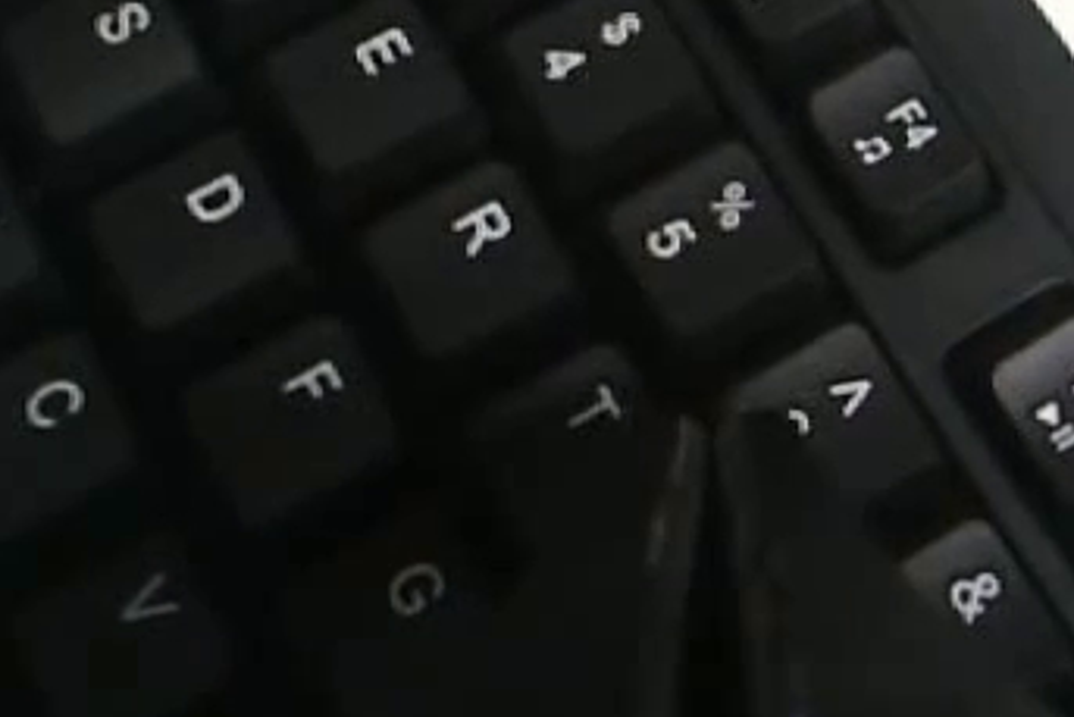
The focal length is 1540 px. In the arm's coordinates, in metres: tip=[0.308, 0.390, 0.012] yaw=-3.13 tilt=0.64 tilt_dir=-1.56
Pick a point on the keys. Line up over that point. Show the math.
Keys: pixel (205, 205)
Spot straight below the gripper: (704, 608)
Gap right in the picture ≈ -0.044 m
Gap up in the picture ≈ 0.034 m
Picture right, in the arm's axes = (cos(yaw), sin(yaw)) = (cos(-3.13), sin(-3.13)) = (-1.000, -0.012)
Picture up, in the arm's axes = (-sin(yaw), cos(yaw)) = (0.012, -1.000)
Move = gap right · picture right + gap up · picture up = -0.044 · (-1.000, -0.012) + 0.034 · (0.012, -1.000) = (0.044, -0.033) m
New position = tip + move = (0.308, 0.390) + (0.044, -0.033) = (0.352, 0.357) m
Length of the move = √(0.044² + (-0.033)²) = 0.055 m
Lined up before the move (within 0.02 m)? 0.055 ≥ 0.02, so no
